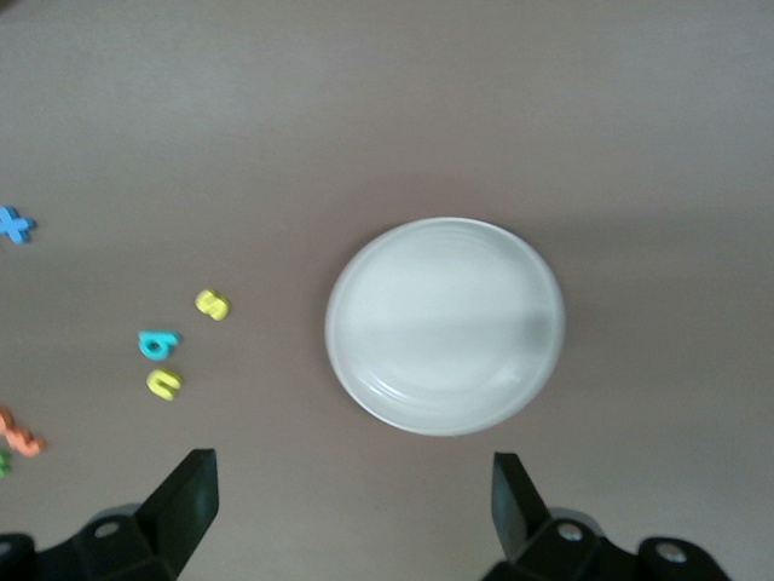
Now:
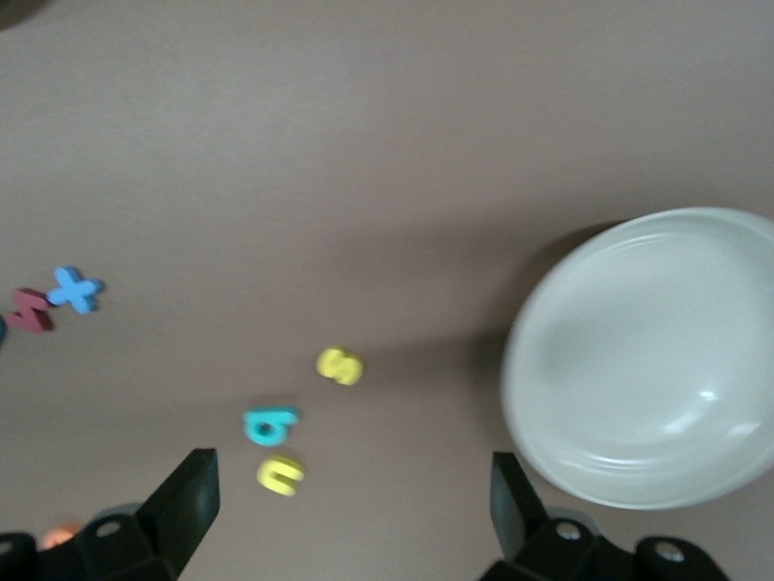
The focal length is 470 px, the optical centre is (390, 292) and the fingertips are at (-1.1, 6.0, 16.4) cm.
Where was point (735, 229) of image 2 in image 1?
[496, 235]
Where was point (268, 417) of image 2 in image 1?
[157, 337]
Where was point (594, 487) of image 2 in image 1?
[394, 415]
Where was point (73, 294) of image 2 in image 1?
[10, 228]
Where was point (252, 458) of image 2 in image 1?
[143, 368]
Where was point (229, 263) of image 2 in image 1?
[133, 217]
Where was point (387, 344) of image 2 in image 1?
[248, 292]
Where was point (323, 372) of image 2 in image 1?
[200, 307]
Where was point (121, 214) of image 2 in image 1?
[52, 171]
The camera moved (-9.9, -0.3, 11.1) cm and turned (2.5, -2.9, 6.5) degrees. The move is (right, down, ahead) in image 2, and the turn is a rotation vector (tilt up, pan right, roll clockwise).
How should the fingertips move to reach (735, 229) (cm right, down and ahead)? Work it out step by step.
In image 1: (496, 235)
Lens distortion: small
Without the rotation = (496, 235) rotated by (-2.5, 2.9, -6.5) degrees = (515, 242)
Parallax in x = 515 − 735 = -220 px
Pixels from centre = 515 − 390 = 125 px
Depth = (focal length × move right − pixels from centre × move ahead) ÷ parallax = (470 × (-9.9) − 125 × 11.1) ÷ (-220) = (-4653 − 1387.5) ÷ (-220) = -6040.5 ÷ (-220) = 27.5 cm
Right of the camera ≈ 20.5 cm
Down from the camera ≈ -3.7 cm
Offset = (right, down, depth) − fingertips = (20.5, -3.7, 27.5) − (-1.1, 6.0, 16.4) = (21.6, -9.7, 11.1) cm
Would the fingertips close on that exact spot? no
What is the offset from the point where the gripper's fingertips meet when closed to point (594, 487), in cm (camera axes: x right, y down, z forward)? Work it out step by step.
In image 1: (394, 415)
Lens distortion: small
Without the rotation = (394, 415) rotated by (-2.5, 2.9, -6.5) degrees = (433, 435)
Parallax in x = 433 − 594 = -161 px
Pixels from centre = 433 − 390 = 43 px
Depth = (focal length × move right − pixels from centre × move ahead) ÷ parallax = (470 × (-9.9) − 43 × 11.1) ÷ (-161) = (-4653 − 477.3) ÷ (-161) = -5130.3 ÷ (-161) = 31.9 cm
Right of the camera ≈ 14.0 cm
Down from the camera ≈ 13.4 cm
Offset = (right, down, depth) − fingertips = (14.0, 13.4, 31.9) − (-1.1, 6.0, 16.4) = (15.1, 7.4, 15.5) cm
Would the fingertips close on that exact spot? no
